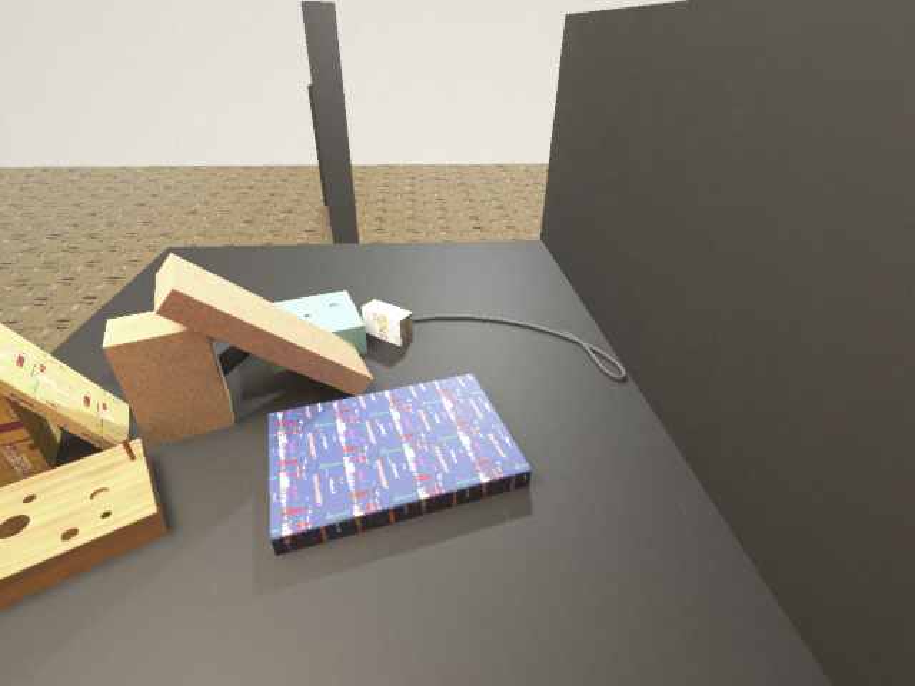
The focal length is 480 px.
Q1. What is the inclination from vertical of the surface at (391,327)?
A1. 0 deg

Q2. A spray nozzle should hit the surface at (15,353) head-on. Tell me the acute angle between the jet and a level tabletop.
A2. 27 deg

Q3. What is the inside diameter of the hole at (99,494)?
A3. 0.6 inches

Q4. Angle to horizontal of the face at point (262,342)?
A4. 90 deg

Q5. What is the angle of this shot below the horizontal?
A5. 33 deg

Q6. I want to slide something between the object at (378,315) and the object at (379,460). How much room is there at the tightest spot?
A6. 4.9 inches

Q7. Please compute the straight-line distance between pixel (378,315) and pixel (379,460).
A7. 10.6 inches

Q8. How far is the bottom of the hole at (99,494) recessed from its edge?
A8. 0.2 inches

